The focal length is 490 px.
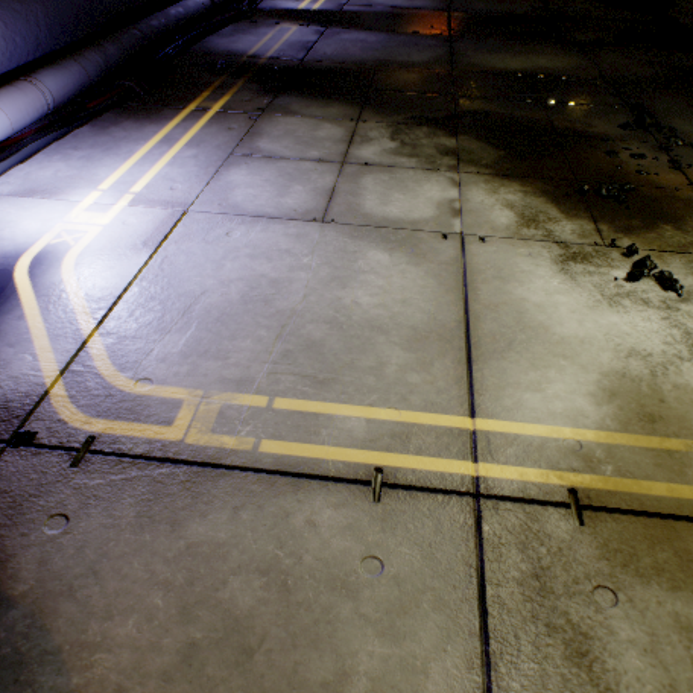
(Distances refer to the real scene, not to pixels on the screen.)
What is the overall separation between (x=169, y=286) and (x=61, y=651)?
1.40 metres

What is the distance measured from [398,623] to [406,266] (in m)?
1.53

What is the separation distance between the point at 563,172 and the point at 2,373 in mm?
3182

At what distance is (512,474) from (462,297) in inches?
35.0

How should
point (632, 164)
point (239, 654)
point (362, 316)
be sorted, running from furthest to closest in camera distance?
point (632, 164)
point (362, 316)
point (239, 654)

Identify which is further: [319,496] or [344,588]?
[319,496]

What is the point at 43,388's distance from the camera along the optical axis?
1.82 meters

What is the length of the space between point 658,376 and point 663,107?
3433 mm

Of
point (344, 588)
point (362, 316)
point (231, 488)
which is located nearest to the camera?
point (344, 588)

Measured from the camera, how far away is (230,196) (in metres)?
2.80

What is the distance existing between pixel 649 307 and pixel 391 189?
1549mm

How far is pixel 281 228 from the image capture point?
2.56m

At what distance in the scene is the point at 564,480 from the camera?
1.52 metres

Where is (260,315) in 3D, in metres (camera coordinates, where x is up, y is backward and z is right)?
(0.14, -2.08, -0.36)

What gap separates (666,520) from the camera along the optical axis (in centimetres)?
143

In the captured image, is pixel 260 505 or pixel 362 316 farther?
pixel 362 316

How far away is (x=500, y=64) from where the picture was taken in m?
4.79

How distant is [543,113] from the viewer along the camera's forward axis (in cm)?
382

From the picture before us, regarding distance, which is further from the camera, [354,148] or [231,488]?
[354,148]

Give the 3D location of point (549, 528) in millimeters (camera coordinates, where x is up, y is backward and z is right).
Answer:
(-529, -1420, 600)

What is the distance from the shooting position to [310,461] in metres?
1.59

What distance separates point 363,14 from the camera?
20.9 feet

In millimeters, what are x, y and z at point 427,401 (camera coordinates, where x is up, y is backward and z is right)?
(-196, -1750, 299)
